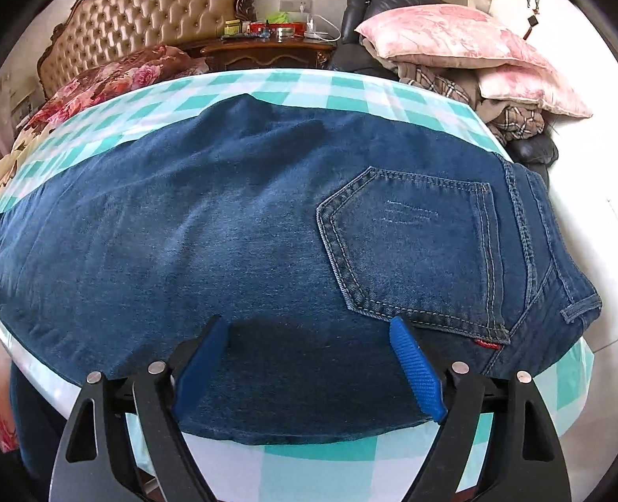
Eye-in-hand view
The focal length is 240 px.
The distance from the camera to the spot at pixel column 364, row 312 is 11 centimetres.
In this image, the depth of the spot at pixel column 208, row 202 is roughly 16 centimetres.
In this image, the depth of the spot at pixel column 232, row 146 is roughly 18 centimetres.
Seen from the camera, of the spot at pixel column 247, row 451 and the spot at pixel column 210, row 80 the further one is the spot at pixel column 210, row 80.
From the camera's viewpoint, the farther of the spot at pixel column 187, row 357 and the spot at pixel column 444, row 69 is the spot at pixel column 444, row 69.
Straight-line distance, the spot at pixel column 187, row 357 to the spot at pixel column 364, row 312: 8 centimetres.
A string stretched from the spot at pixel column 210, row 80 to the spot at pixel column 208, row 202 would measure 37 centimetres.
